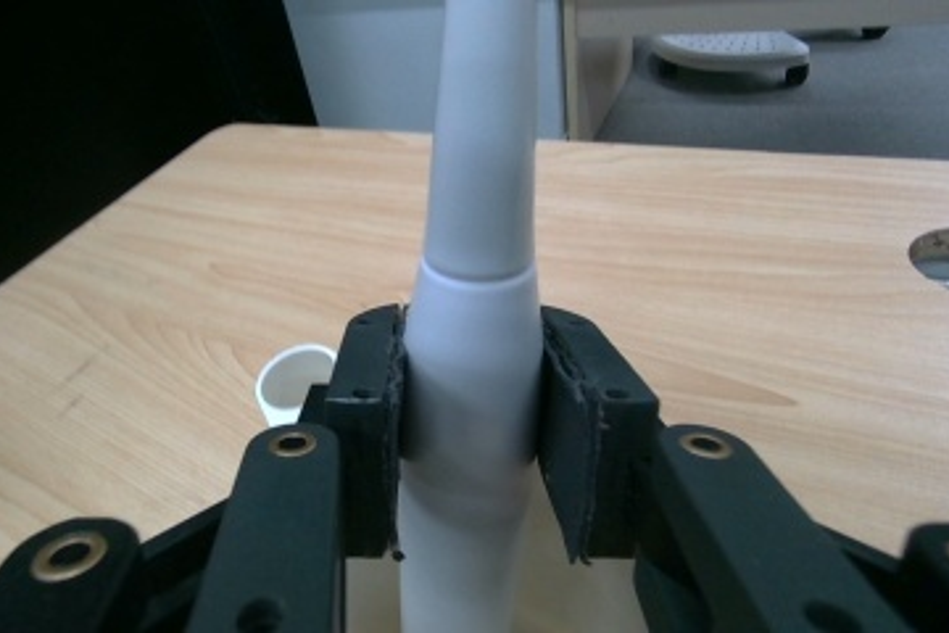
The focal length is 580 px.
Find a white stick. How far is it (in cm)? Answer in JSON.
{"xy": [470, 336], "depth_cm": 8.3}
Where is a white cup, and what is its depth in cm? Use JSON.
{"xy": [301, 367], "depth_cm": 15.1}
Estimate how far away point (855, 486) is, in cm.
19.0
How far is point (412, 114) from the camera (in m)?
1.438
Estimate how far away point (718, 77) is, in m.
1.537
